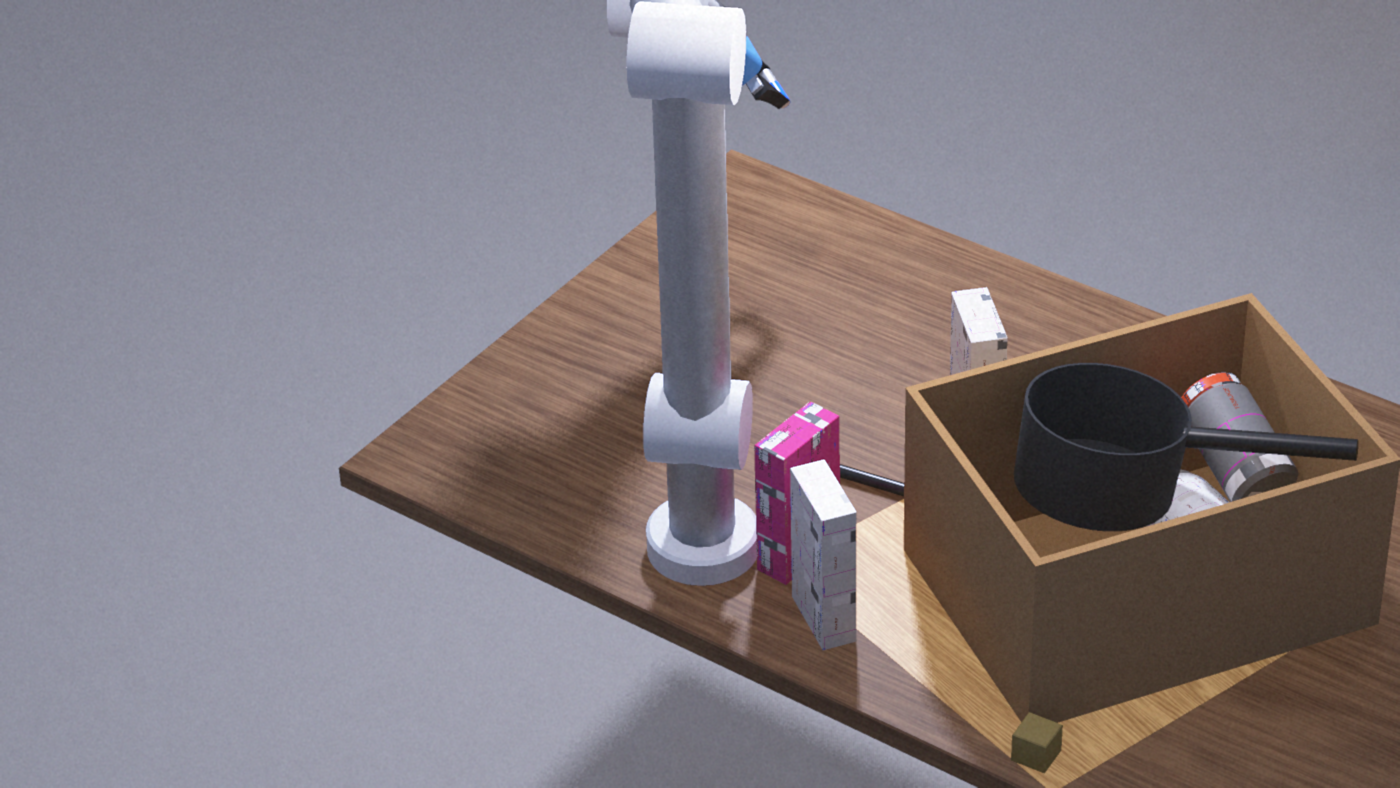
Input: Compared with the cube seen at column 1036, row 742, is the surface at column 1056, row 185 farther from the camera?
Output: yes
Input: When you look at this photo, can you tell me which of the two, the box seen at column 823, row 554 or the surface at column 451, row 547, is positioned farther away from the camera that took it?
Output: surface at column 451, row 547
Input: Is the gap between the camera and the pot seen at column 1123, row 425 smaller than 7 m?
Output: yes
